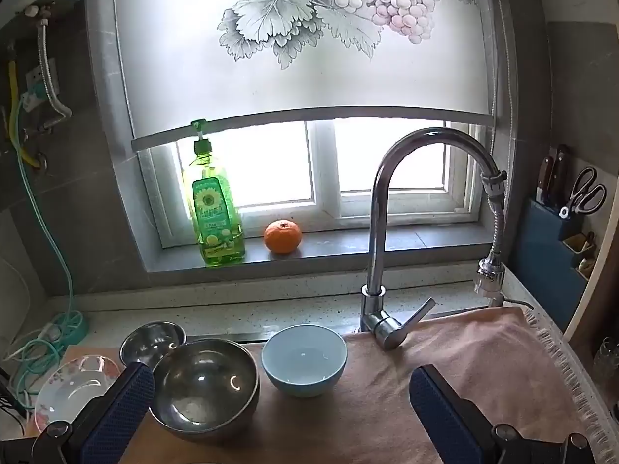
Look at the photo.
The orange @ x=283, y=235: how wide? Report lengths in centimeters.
7.5 centimeters
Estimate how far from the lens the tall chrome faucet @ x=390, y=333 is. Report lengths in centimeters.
41.6 centimeters
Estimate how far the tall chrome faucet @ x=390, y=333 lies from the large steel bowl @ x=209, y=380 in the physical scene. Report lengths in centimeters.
26.2 centimeters
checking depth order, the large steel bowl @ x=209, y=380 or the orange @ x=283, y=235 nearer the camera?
the large steel bowl
